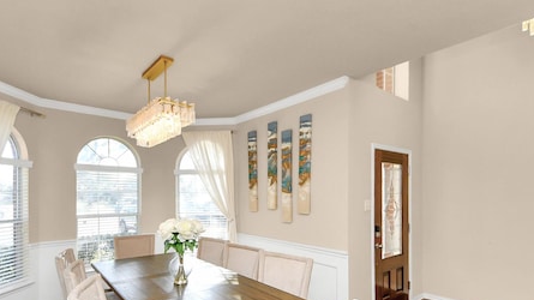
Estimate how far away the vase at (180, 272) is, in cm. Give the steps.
Edges: (180, 254), (180, 286)
Real size ≈ 25.6 cm
Apparent size = 286 - 254 = 32 px
Focal length ≈ 300 px
Depth = focal length * real size / apparent size = 300 * 25.6 / 32 = 240.0 cm
